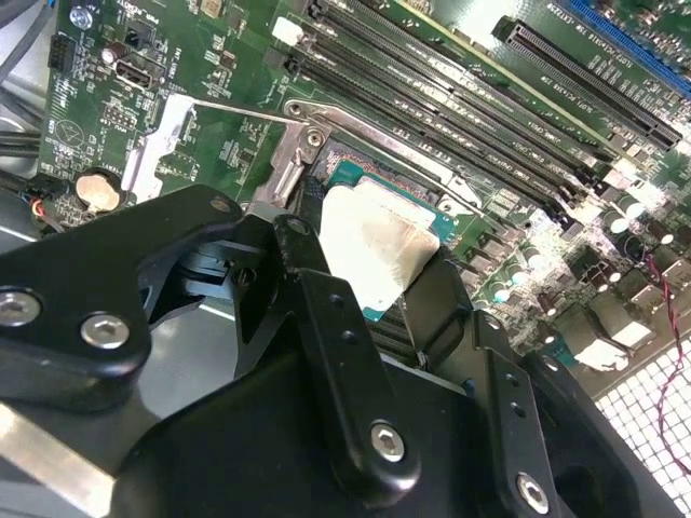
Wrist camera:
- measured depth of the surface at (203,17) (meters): 0.163
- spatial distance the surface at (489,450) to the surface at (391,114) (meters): 0.143
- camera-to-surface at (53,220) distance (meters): 0.207
